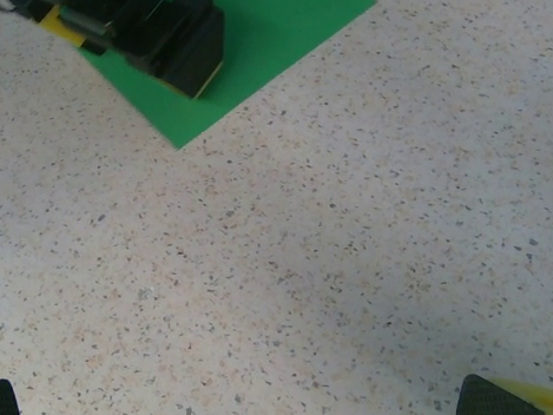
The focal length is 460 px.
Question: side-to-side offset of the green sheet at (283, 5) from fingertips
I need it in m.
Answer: Around 0.038 m right.

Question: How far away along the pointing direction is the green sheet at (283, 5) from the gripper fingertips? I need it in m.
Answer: Approximately 0.341 m.

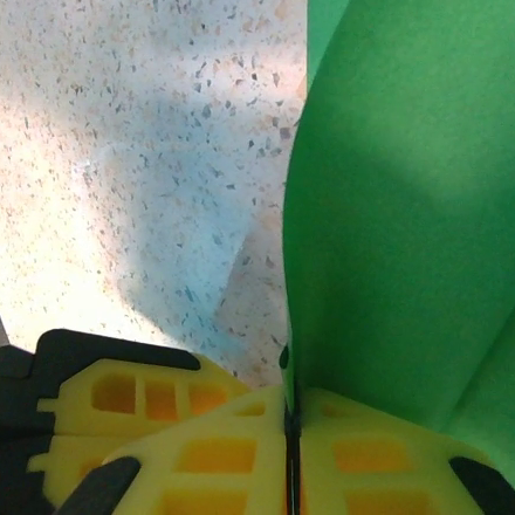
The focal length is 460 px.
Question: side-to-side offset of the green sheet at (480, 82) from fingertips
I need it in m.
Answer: Around 0.025 m right.

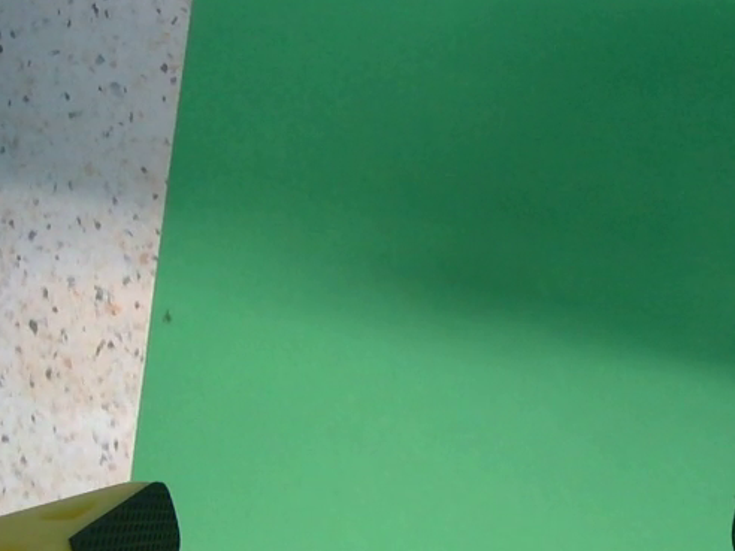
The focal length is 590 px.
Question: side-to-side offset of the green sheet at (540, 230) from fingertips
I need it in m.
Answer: Around 0.022 m right.

